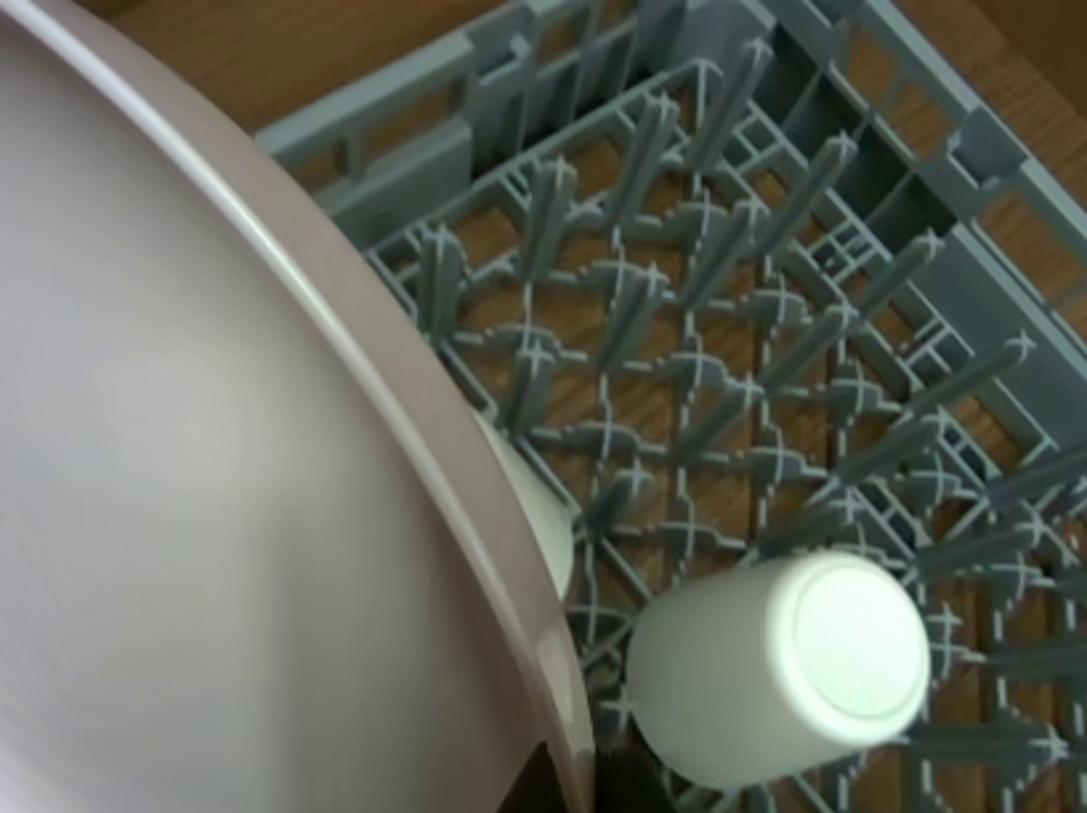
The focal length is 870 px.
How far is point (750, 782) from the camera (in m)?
0.293
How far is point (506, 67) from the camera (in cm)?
33.8
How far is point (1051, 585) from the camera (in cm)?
40.4
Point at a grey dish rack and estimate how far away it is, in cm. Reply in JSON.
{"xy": [676, 235], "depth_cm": 41.0}
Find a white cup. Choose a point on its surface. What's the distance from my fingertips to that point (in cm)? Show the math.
Where the fingertips would meet: at (585, 791), depth ≈ 9.5 cm
White cup: at (782, 660), depth ≈ 24.5 cm
Forward = object depth - fingertip depth = 24.5 - 9.5 = 15.0 cm
Right of the fingertips ≈ 5.6 cm
Down from the fingertips ≈ 1.8 cm
Total distance = √(forward² + right² + down²) = √(15.0² + 5.6² + 1.8²) = 16.1 cm
